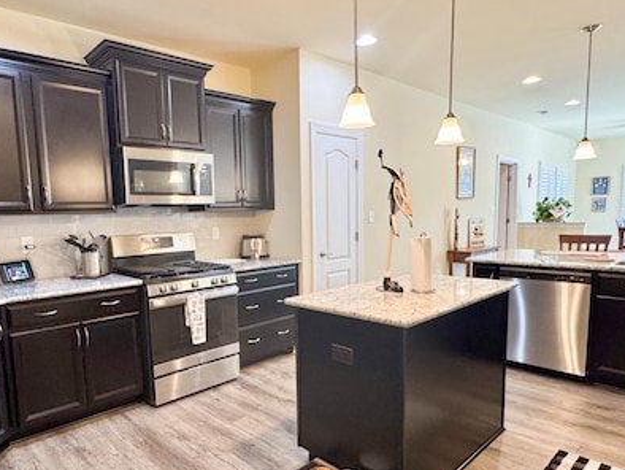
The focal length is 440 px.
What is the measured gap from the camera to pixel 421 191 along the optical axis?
18.7ft

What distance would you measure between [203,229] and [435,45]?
8.69ft

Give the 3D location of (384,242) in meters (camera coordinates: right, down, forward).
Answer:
(0.79, 0.10, 5.10)

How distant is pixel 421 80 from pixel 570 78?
70.4 inches

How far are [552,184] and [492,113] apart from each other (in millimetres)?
3104

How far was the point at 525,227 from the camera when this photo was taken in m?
6.38

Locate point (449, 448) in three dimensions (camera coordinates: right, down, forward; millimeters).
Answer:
(667, 1063, 2192)

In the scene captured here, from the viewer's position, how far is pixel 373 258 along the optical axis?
16.2ft

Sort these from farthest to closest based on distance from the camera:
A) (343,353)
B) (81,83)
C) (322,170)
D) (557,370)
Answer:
(322,170) > (557,370) > (81,83) > (343,353)

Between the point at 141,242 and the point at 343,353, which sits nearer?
the point at 343,353

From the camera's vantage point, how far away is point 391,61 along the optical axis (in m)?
4.52

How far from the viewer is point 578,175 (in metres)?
10.8

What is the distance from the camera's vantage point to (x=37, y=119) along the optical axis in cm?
273

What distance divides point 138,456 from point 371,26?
347 centimetres

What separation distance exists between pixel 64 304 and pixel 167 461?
1128 millimetres

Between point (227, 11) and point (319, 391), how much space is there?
105 inches

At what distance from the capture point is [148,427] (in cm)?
260

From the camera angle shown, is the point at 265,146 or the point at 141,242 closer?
the point at 141,242

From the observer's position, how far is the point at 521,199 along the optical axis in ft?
27.0

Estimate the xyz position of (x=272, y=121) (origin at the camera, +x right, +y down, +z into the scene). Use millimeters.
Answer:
(-416, -1080, 4276)

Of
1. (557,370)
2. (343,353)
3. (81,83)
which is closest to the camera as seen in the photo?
(343,353)

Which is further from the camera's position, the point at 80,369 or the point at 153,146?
the point at 153,146

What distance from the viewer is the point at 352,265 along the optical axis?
4624 millimetres
